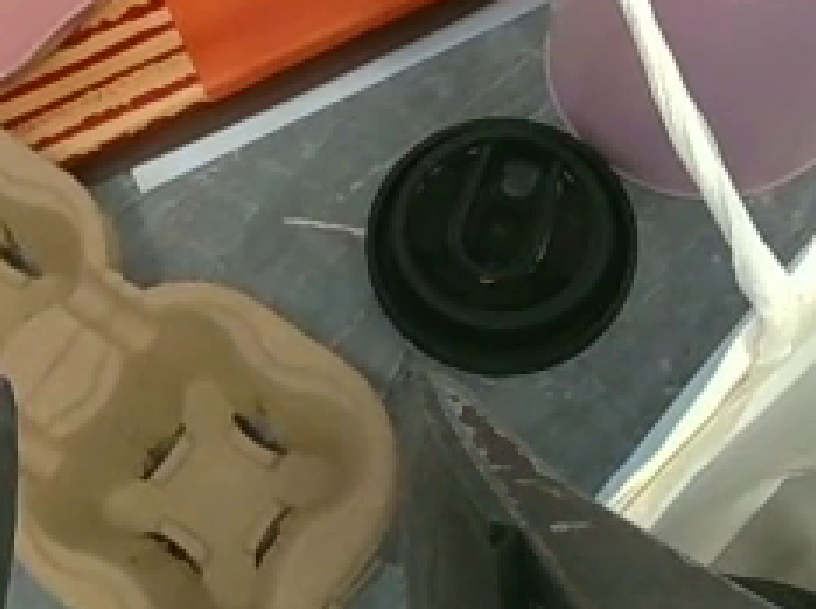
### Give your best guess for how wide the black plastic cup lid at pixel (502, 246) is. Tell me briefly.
Maybe 9 cm.

